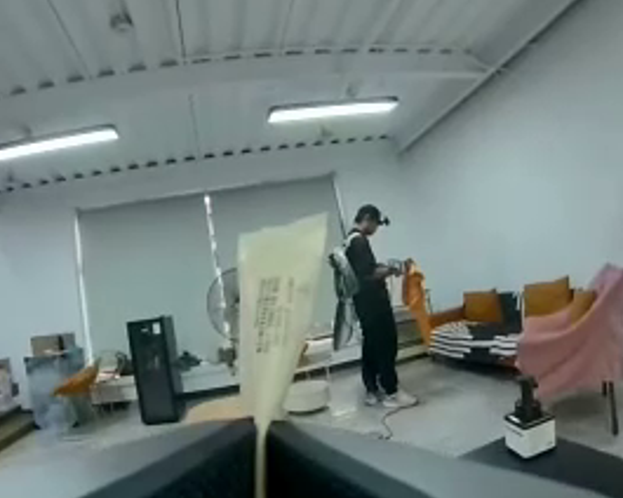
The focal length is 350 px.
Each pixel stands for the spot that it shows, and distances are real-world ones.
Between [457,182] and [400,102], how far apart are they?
116.5 centimetres

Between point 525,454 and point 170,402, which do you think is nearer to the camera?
point 525,454

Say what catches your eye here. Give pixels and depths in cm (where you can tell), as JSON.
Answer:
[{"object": "flat beige tube", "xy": [269, 332]}, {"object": "person", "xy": [374, 301], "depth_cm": 299.8}]

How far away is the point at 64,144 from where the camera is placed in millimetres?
2362

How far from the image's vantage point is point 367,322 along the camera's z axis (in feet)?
9.877

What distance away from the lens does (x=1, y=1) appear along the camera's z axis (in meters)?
1.278

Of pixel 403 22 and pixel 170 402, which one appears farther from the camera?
pixel 170 402

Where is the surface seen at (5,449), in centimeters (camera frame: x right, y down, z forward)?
(-279.7, 195.2, 232.6)

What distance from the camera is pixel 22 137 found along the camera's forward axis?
2.641 m

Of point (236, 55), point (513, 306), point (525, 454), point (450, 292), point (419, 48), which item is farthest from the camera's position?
point (450, 292)

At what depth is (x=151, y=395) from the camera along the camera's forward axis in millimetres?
3158

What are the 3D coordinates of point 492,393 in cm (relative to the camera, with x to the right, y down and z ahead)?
(151.1, 117.7, 271.7)

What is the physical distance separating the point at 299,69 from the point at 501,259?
284.2 cm

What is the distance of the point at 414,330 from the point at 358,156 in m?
2.513

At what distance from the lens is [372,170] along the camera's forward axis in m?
5.065

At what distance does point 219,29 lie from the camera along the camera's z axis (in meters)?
2.178

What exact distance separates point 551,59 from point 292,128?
277.5 cm

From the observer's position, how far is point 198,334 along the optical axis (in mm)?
4310
